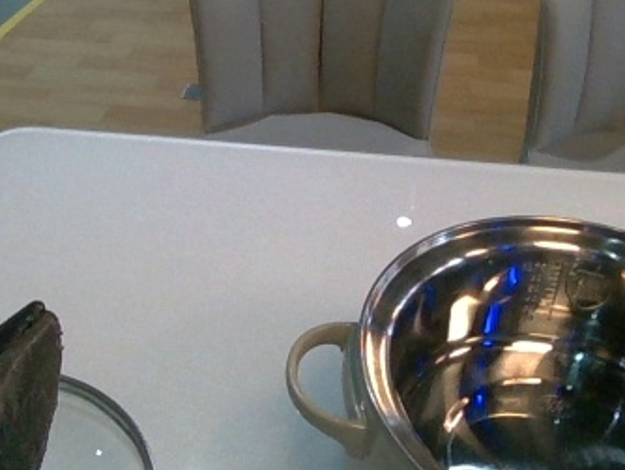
the point at (x=2, y=345) depth from viewpoint = 9cm
the point at (x=159, y=197) depth from viewpoint = 76cm
the point at (x=197, y=382) depth from viewpoint = 56cm
the point at (x=509, y=347) depth from viewpoint = 48cm
the point at (x=448, y=264) depth from viewpoint = 45cm
the point at (x=277, y=72) depth from viewpoint = 150cm
Distance (the point at (x=489, y=431), the point at (x=448, y=264)) = 11cm
depth at the point at (x=489, y=431) = 48cm
